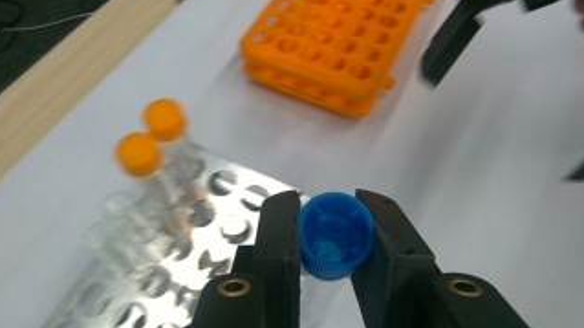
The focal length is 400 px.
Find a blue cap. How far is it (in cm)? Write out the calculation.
Location: (335, 235)
Opposite edges: (336, 193), (336, 279)
Size in the image = 279 - 193 = 86 px
Actual size ≈ 1.9 cm
Depth = focal length * actual size / size in the image = 400 * 1.9 / 86 = 8.8 cm
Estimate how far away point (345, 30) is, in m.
0.34
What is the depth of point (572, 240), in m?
0.31
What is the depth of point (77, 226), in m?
0.31
